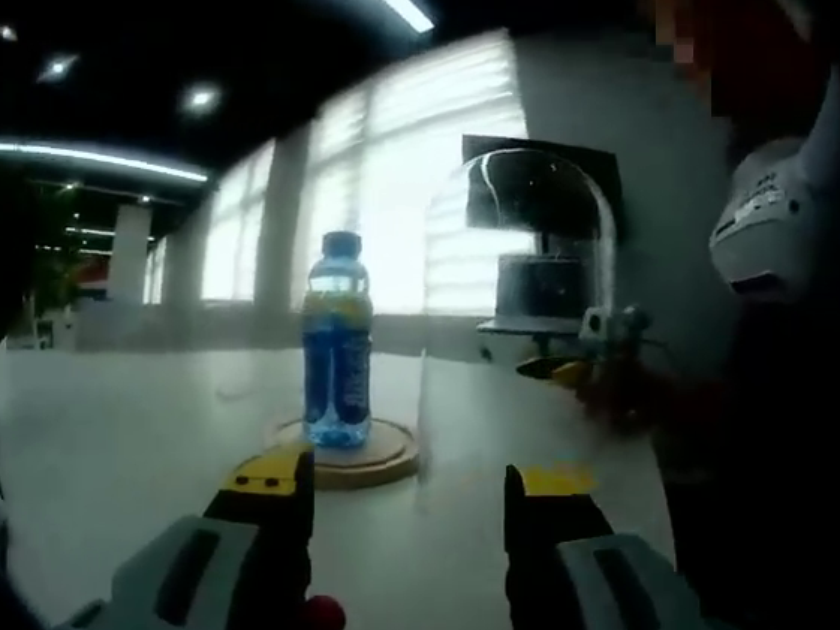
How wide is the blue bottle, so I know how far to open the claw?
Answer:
0.065m
